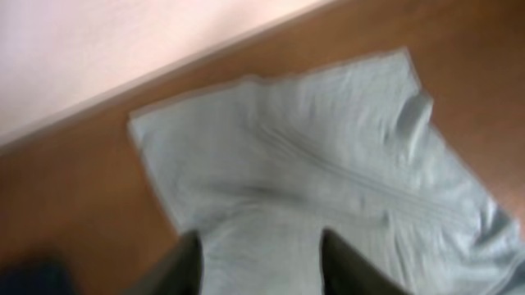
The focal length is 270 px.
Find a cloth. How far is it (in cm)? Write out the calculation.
Pixel: (287, 156)
Edge pixels: (172, 220), (467, 169)
Size in pixels = sqrt((467 - 172)^2 + (220 - 169)^2) = 299 px
Physical size: about 45.1 cm
Distance from the camera = focal length * physical size / size in pixels = 270 * 45.1 / 299 = 40.7 cm
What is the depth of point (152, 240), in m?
0.367
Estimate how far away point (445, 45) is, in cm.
45.7
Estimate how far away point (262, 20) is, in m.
0.429
